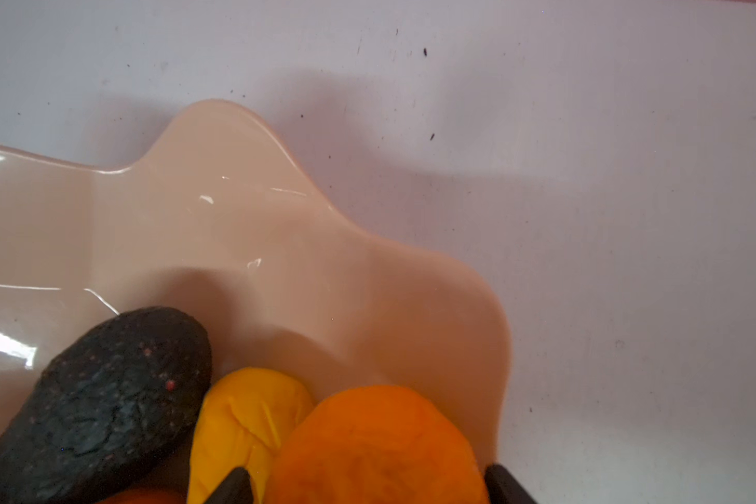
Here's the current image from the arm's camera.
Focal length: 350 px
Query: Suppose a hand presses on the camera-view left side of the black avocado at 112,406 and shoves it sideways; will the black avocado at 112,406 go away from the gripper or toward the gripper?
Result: toward the gripper
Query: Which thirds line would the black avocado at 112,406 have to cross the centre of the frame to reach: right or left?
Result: right
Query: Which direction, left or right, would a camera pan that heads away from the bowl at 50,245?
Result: right
